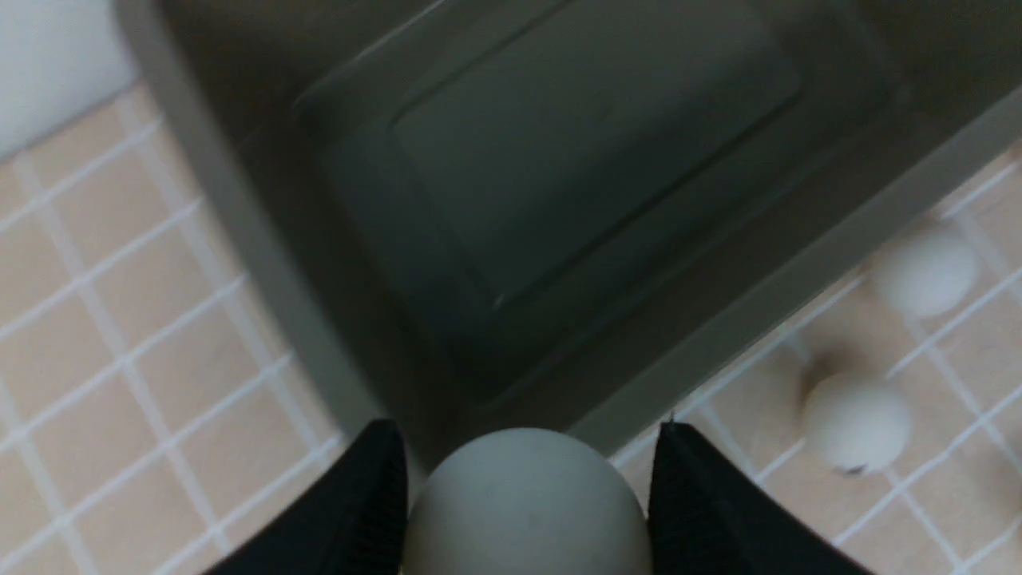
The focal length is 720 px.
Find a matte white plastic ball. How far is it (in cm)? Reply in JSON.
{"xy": [527, 504], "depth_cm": 9.6}
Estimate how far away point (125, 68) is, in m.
0.321
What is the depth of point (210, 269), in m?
0.306
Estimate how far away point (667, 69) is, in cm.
32.1
